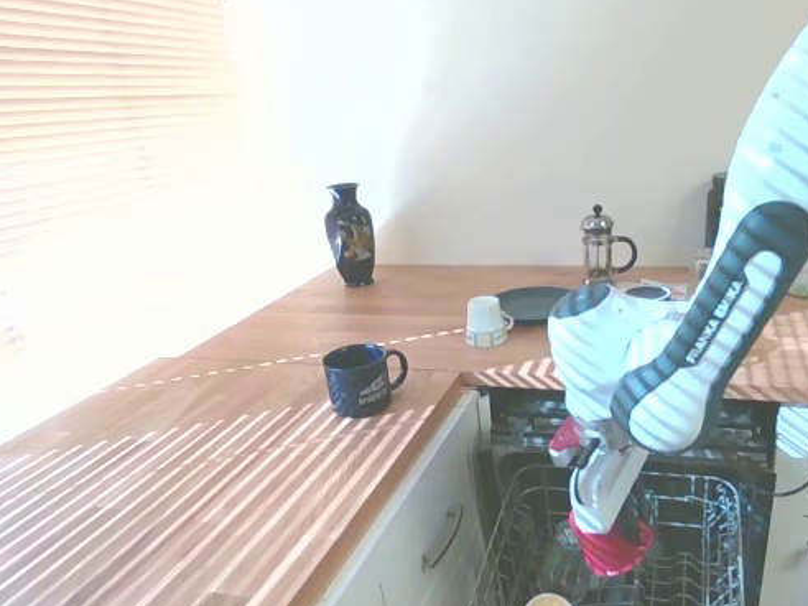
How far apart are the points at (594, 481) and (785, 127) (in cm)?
39.5
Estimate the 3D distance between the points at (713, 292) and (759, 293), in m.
0.036
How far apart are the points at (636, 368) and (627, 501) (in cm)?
25.6
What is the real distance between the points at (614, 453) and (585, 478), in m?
0.051
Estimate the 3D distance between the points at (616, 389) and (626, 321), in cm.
7.8
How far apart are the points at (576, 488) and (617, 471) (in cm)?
7.5
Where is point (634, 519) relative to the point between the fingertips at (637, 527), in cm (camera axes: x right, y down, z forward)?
-1.0, -1.8, -2.8
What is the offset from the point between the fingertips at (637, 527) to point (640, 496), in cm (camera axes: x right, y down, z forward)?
-0.1, -4.7, -2.6
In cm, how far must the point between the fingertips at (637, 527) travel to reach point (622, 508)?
5.6
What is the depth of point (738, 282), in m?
0.532
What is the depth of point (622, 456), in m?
0.771
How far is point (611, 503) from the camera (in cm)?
74.5
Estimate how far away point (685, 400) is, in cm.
58.1
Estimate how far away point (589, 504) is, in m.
0.721
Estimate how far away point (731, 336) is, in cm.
55.3
